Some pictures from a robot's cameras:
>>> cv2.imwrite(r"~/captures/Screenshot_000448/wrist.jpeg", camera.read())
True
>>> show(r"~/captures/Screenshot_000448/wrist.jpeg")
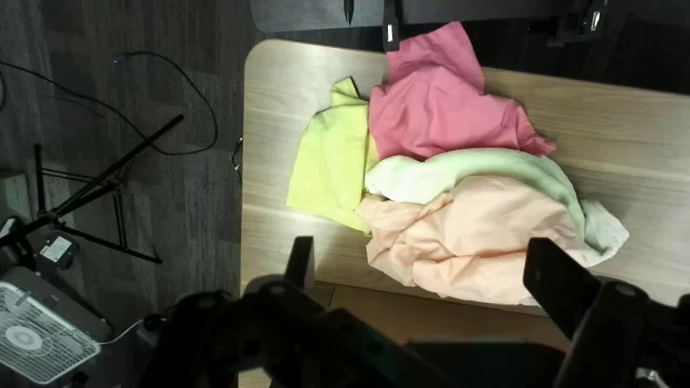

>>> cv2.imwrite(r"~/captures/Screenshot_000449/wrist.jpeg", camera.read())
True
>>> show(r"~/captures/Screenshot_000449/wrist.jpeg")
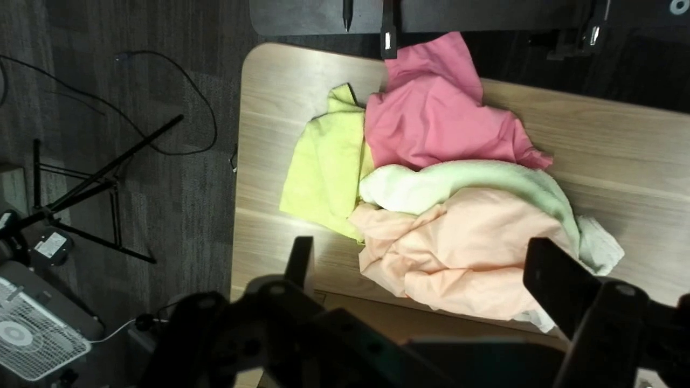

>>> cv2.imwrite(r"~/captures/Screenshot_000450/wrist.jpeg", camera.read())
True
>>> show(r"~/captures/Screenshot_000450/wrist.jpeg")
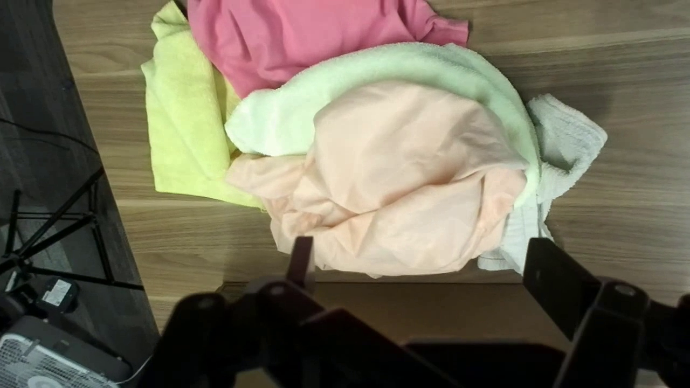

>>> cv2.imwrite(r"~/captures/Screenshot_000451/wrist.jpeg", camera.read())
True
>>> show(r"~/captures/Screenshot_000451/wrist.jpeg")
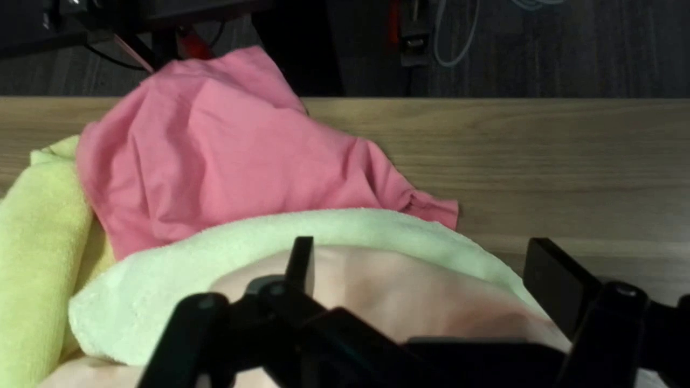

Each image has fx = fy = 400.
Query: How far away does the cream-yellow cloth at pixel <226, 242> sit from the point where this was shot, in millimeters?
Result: 242
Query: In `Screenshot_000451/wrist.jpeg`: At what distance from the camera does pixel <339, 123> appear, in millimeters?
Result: 316
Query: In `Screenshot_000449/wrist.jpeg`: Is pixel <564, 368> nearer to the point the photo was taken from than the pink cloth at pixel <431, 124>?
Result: yes
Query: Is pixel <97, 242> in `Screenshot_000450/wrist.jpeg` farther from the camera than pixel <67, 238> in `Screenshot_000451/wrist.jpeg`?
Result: yes
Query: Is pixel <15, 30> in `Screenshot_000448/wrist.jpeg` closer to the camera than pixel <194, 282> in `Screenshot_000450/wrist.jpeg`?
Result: no
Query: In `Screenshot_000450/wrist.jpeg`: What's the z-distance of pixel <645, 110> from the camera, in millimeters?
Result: 393
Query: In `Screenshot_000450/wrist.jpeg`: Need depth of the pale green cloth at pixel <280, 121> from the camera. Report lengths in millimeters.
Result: 416
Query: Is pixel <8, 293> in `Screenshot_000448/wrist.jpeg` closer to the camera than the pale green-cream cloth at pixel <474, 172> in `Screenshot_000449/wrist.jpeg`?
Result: no
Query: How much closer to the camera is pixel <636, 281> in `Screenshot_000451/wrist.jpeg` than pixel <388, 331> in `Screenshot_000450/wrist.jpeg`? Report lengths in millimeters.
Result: 188
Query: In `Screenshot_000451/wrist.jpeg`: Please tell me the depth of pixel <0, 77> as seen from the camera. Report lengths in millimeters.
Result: 1317
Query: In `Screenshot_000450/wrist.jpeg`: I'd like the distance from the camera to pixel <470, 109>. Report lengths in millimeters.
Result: 317
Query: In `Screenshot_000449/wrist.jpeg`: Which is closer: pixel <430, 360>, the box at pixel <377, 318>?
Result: pixel <430, 360>
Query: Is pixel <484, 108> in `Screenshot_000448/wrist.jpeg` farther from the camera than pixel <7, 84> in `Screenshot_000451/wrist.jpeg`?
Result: no
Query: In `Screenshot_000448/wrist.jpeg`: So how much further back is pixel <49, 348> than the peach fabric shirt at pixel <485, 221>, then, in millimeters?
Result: 1375
